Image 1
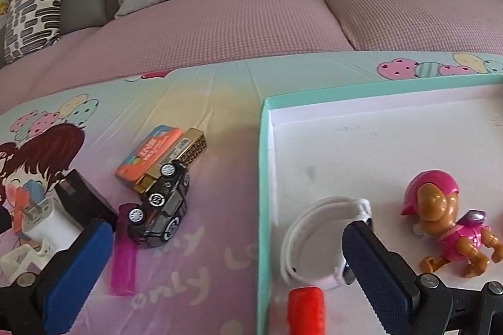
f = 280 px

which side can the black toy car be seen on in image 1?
Left.
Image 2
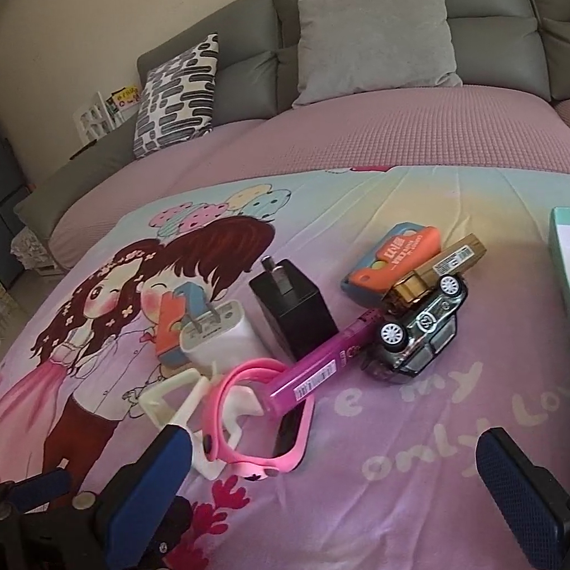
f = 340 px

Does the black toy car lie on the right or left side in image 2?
Right.
